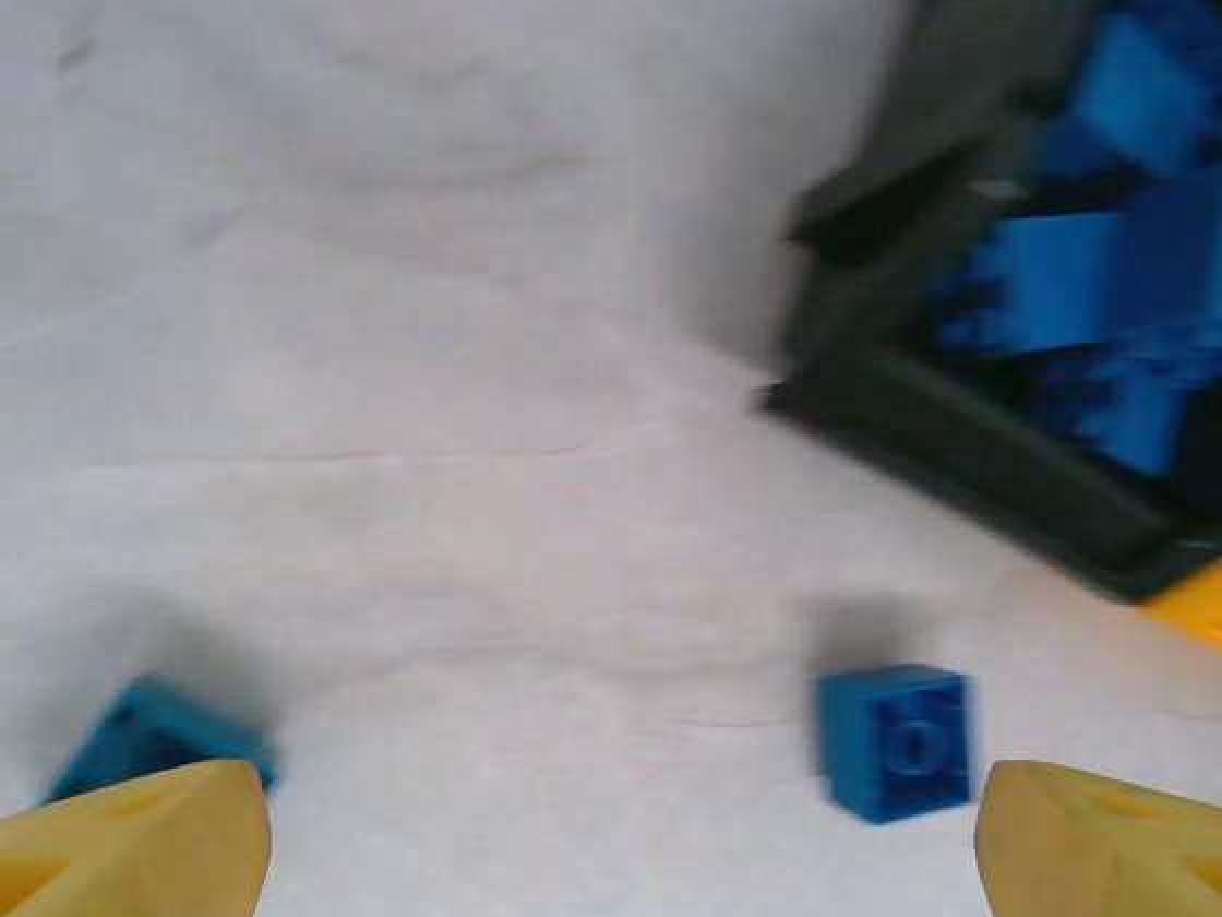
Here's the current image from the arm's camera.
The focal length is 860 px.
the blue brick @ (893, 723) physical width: 36mm
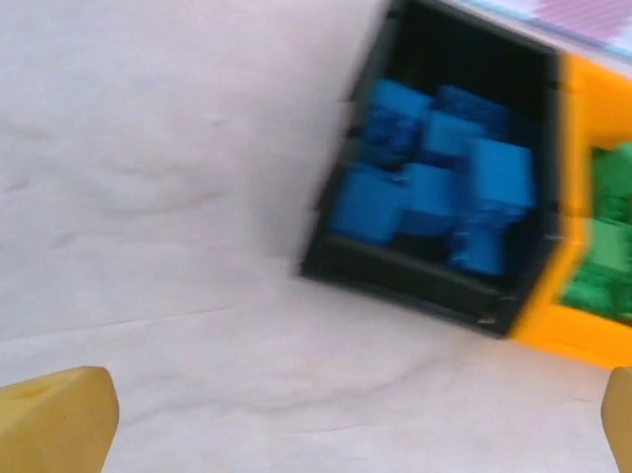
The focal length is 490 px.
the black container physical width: 114mm
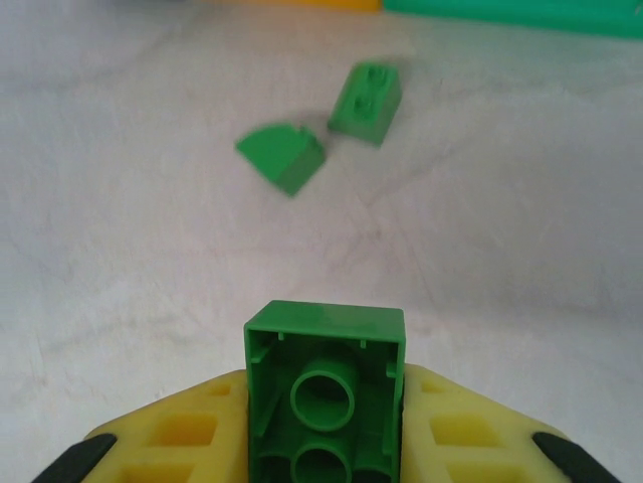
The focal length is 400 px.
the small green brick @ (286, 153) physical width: 37mm
